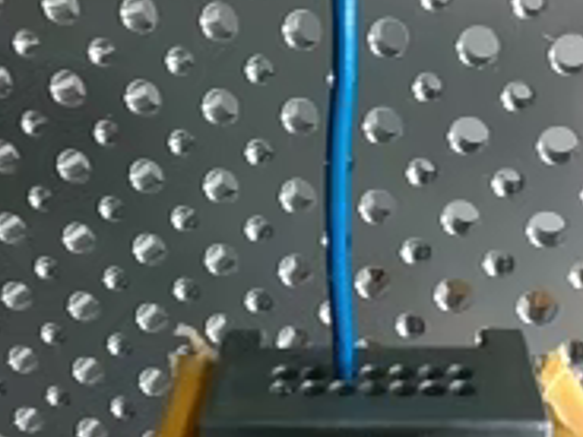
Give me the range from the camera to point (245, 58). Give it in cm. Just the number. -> 22
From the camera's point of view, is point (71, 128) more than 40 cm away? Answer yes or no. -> No
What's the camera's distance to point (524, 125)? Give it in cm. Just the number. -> 21
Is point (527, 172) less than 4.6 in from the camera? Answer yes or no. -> No
